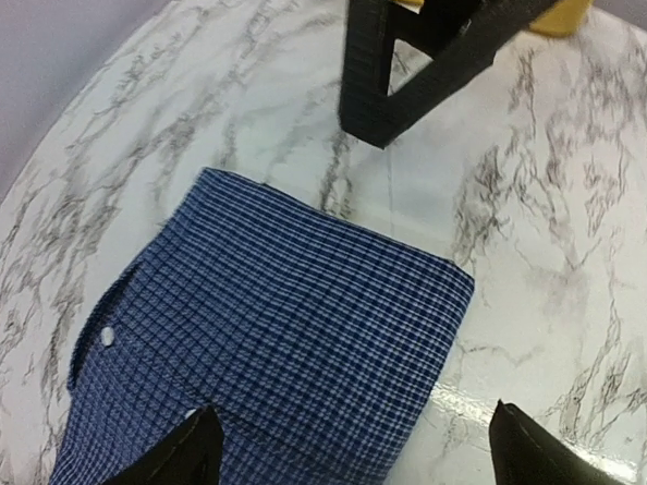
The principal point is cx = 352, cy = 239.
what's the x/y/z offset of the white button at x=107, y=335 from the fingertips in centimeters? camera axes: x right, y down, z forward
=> [-16.2, 1.0, 10.7]
